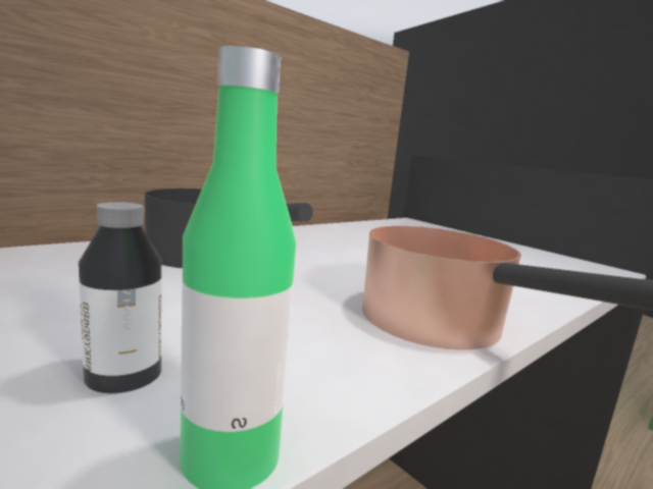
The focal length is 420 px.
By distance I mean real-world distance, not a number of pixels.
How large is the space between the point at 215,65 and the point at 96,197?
1.144 feet

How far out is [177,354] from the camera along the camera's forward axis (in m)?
0.366

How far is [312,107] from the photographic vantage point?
40.40 inches

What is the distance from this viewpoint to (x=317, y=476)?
25.3 cm

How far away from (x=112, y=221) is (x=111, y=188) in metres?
0.548

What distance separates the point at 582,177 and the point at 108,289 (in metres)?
0.939

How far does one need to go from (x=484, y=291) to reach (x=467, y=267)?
0.034 m

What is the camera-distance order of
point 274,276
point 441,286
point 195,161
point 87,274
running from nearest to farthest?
1. point 274,276
2. point 87,274
3. point 441,286
4. point 195,161

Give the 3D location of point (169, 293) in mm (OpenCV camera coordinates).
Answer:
(-188, 59, 497)

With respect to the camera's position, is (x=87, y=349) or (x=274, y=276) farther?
(x=87, y=349)

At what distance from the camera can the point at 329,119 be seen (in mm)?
1070

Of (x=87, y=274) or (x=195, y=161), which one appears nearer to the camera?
(x=87, y=274)

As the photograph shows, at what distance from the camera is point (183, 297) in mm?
217

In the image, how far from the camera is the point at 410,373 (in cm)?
37.2

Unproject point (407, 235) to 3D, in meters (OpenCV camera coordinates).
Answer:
(0.110, -0.012, 0.561)

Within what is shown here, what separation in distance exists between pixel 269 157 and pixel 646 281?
0.938ft

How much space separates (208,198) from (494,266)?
0.306m

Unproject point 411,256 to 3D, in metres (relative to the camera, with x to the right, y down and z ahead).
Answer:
(0.085, 0.012, 0.415)

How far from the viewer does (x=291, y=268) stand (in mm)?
220

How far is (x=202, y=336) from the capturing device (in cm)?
20.8

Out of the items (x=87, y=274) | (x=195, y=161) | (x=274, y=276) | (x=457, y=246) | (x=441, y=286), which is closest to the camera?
(x=274, y=276)

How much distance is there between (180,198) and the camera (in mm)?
709
